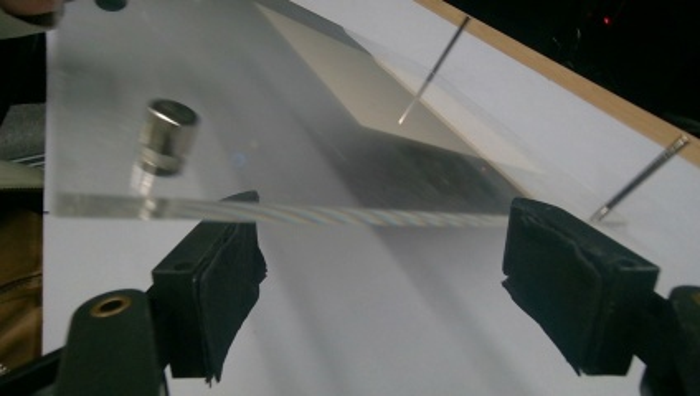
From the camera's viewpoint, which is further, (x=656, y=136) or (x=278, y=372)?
(x=656, y=136)

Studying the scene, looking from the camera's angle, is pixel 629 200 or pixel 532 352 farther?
pixel 629 200

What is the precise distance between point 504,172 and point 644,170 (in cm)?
12.5

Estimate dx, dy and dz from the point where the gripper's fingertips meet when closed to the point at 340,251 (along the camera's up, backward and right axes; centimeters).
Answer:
(-2.8, -11.8, -1.4)

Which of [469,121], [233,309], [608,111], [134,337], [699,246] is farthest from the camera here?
[608,111]

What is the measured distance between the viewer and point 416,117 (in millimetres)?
343

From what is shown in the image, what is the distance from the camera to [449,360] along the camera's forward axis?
188 mm

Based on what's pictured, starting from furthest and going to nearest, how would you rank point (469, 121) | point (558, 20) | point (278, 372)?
point (558, 20), point (469, 121), point (278, 372)

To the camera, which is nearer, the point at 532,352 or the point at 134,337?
the point at 134,337

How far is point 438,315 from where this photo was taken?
0.205m

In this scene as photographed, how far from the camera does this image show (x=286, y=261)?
0.727 ft

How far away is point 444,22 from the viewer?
20.79 inches

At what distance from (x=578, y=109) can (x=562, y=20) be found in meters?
1.602

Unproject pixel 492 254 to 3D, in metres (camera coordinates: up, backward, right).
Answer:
(-0.038, -0.238, 0.095)

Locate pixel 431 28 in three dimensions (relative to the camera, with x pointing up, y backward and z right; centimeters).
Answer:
(23.9, -50.6, 11.7)

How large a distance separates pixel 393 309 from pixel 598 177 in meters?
0.228

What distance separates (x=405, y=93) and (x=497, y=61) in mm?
161

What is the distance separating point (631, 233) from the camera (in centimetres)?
26.3

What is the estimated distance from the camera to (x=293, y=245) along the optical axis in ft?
0.755

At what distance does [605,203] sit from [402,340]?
0.687 ft

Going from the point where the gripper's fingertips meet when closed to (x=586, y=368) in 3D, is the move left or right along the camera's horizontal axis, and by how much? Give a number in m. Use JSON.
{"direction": "right", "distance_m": 0.038}

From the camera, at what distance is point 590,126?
36.3 cm

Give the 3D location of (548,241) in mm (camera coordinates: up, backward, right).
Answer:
(-10, -80, 45)

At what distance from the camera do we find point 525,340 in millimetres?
199

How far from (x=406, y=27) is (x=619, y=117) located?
11.45 inches

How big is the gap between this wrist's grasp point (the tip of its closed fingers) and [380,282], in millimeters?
115

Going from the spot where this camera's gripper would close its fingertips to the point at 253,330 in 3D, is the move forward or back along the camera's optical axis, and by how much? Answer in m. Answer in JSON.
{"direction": "forward", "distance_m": 0.078}
